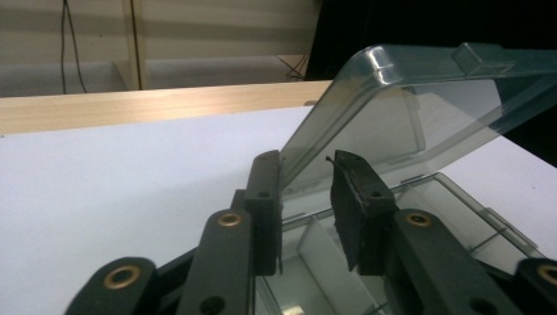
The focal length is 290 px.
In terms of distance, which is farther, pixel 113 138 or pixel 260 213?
pixel 113 138

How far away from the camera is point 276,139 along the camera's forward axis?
0.31m

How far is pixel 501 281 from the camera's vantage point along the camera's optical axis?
6.0 centimetres

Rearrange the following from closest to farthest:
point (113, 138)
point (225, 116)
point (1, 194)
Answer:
point (1, 194)
point (113, 138)
point (225, 116)

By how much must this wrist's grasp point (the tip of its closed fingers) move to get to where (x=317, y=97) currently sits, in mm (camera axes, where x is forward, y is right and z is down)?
(346, 52, -104)

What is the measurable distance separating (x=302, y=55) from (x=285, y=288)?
6.155 ft

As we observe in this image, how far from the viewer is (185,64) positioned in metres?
1.72

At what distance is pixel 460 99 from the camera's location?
129 millimetres

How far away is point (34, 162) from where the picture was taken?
21.9cm

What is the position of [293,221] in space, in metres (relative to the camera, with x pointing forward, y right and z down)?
(0.180, 0.009, 0.040)

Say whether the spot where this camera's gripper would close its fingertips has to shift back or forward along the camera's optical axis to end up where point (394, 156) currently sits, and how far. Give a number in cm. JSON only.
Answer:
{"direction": "forward", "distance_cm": 9.1}

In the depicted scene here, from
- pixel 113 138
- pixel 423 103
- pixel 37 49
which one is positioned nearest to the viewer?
pixel 423 103

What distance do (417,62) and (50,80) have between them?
1497 mm

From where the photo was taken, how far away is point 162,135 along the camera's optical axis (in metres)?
0.27

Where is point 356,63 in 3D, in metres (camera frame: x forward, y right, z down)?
(0.077, 0.021, -0.025)

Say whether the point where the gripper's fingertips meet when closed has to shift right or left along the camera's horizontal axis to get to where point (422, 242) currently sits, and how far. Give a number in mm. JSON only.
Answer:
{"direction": "right", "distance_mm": 22}

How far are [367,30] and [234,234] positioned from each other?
1402mm

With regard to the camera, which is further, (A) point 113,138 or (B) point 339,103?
(A) point 113,138

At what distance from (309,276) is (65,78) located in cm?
138.3

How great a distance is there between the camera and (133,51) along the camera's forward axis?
1.26 metres

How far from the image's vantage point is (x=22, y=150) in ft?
0.74

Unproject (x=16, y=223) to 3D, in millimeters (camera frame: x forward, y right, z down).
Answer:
(180, -167, 42)

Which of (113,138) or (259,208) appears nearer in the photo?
(259,208)

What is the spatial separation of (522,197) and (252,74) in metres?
1.70

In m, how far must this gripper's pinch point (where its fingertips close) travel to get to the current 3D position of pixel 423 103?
0.06

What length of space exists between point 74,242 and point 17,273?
29 millimetres

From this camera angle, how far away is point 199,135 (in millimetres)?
286
